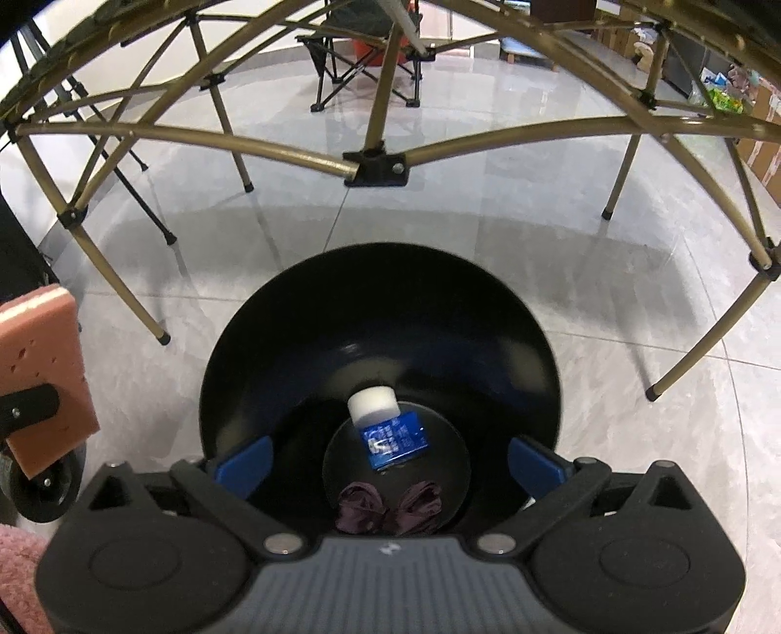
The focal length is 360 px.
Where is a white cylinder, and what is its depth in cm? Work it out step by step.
Position in the image: (372, 404)
Edge pixels: (349, 413), (396, 398)
Size in the image = √((396 − 349)² + (413 − 398)²) = 49 px
Physical size ≈ 5.9 cm
Depth = focal length × physical size / size in the image = 360 × 5.9 / 49 = 43.3 cm
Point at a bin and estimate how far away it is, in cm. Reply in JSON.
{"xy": [381, 303], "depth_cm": 29.6}
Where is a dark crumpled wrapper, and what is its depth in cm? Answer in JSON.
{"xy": [414, 512], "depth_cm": 37.4}
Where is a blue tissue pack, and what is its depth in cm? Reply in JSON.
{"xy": [394, 438], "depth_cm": 42.5}
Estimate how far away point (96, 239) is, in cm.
75.3
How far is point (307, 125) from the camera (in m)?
0.909
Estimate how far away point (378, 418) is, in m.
0.430
